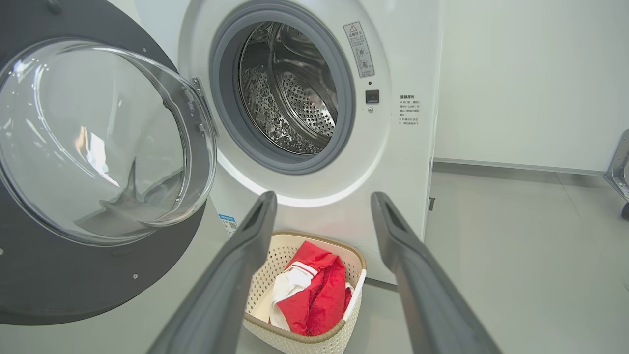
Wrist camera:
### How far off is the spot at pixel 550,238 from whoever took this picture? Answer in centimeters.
approx. 68.7 cm

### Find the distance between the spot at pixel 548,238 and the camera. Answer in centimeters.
approx. 68.9 cm

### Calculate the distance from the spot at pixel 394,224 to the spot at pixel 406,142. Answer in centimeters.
approx. 35.7 cm

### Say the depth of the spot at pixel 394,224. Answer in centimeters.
approx. 9.7 cm

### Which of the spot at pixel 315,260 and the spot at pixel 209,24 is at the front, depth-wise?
the spot at pixel 209,24

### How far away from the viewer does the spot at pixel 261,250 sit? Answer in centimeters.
approx. 9.2 cm

